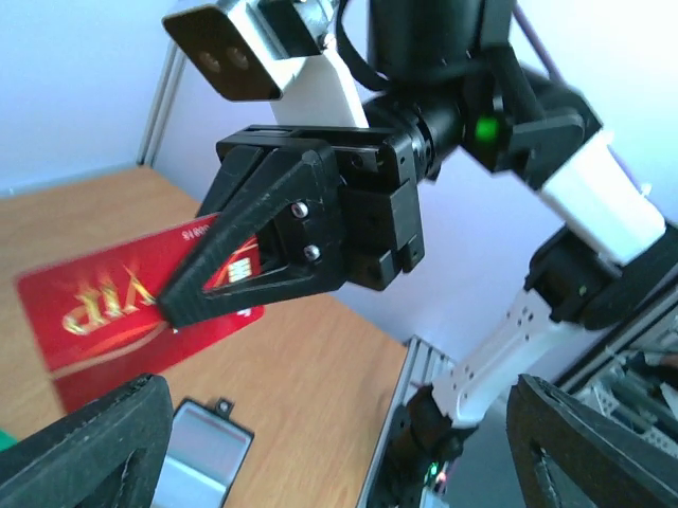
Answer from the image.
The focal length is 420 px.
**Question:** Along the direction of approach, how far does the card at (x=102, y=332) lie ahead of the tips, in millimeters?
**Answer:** 35 millimeters.

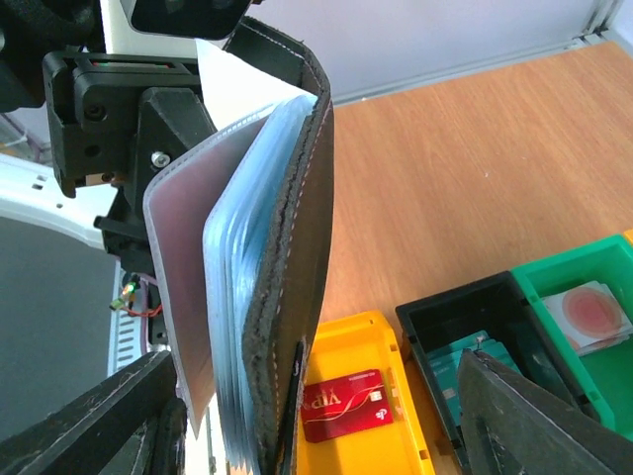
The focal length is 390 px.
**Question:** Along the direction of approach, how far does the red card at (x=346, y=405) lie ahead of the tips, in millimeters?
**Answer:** 212 millimeters.

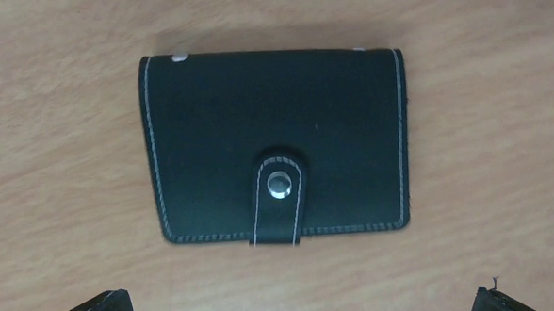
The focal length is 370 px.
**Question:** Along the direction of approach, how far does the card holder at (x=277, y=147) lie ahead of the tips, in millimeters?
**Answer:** 67 millimeters.

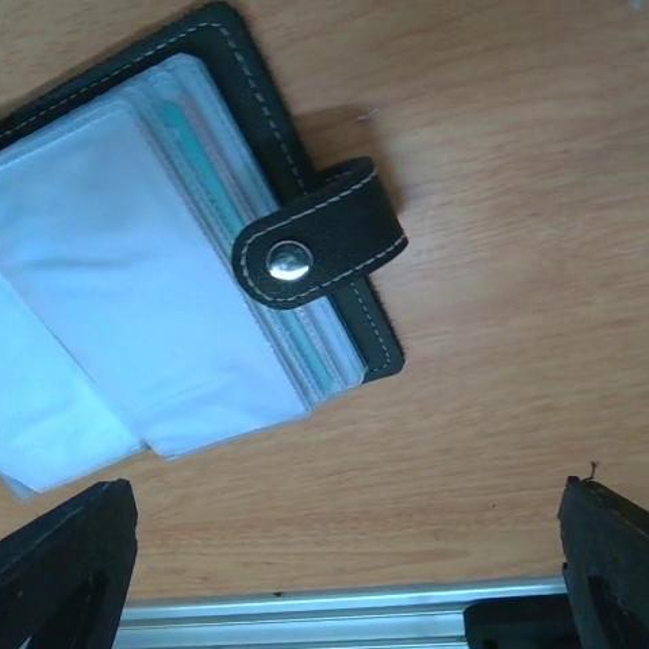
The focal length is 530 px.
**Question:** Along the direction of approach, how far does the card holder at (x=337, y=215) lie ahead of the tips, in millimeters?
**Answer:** 38 millimeters.

